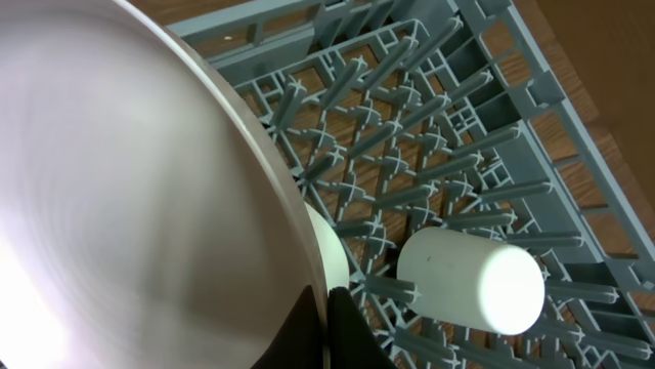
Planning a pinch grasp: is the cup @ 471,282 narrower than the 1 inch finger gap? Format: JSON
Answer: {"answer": false}
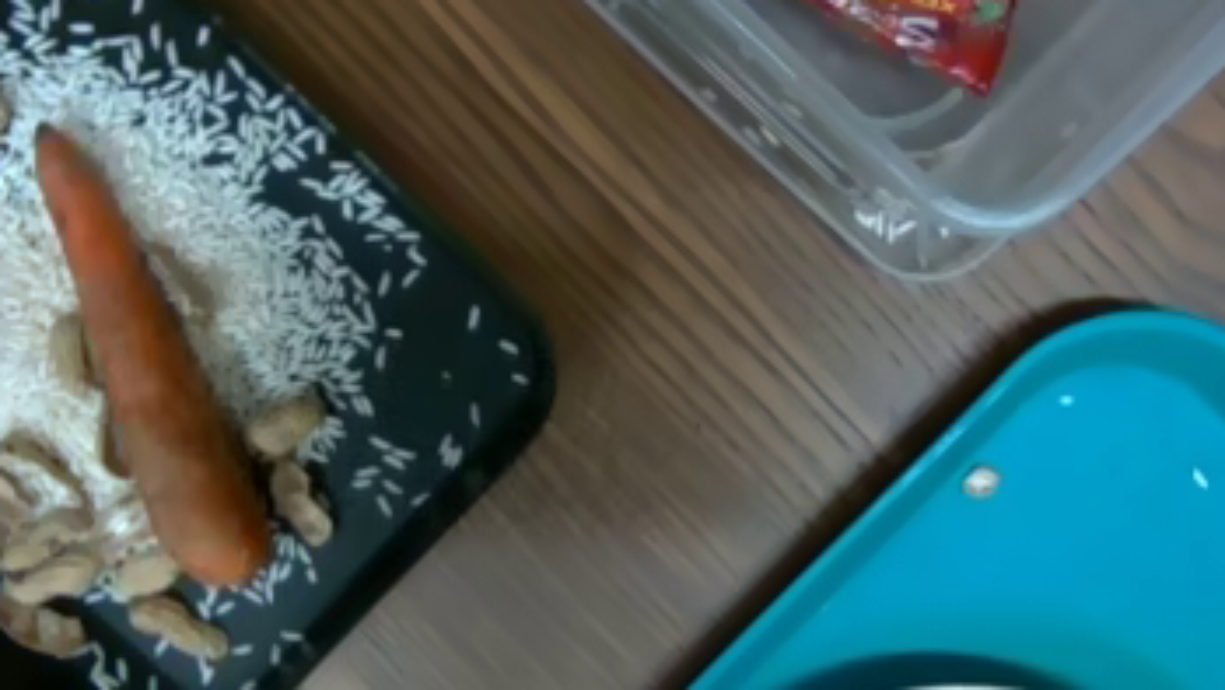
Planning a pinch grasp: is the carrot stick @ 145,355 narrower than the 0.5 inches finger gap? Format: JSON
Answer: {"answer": false}
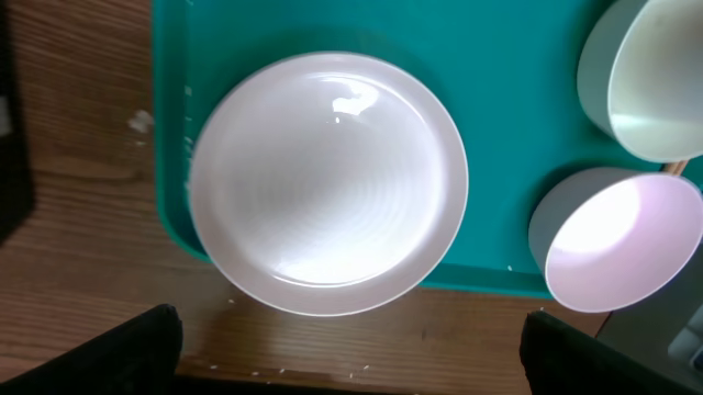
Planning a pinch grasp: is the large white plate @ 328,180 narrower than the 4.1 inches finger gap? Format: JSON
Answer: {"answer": false}
